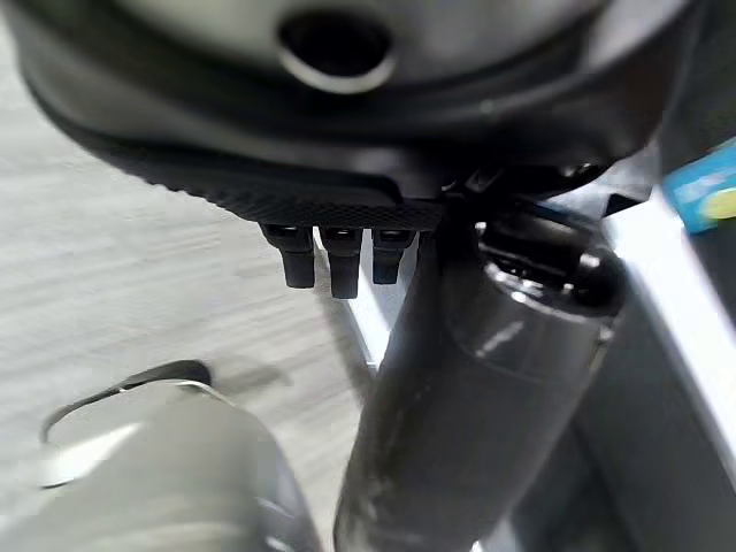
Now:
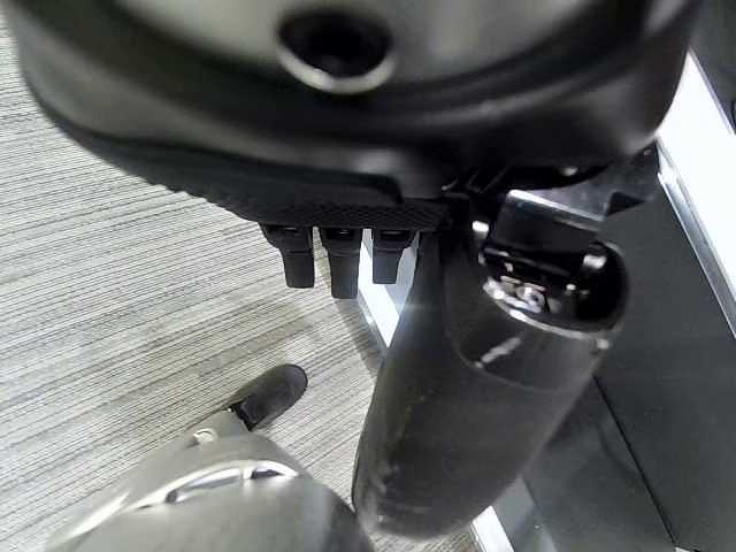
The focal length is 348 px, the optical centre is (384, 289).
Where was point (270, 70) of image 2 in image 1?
on the gripper
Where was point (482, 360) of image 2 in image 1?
on the gripper
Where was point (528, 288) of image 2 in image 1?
on the gripper
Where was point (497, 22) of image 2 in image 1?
on the gripper
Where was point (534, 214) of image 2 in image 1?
on the gripper
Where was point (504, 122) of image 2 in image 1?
on the gripper
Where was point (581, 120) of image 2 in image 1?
on the gripper
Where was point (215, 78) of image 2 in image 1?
on the gripper
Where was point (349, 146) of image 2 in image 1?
on the gripper
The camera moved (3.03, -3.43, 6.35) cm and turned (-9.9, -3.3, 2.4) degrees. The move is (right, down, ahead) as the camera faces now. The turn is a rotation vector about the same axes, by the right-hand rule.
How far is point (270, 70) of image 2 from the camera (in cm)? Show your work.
Same point in image 1: it moves with the camera, so can't triangulate
Depth by eye ≈ 4.6 cm
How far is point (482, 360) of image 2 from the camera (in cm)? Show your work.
Same point in image 1: it moves with the camera, so can't triangulate
Depth by eye ≈ 7.2 cm
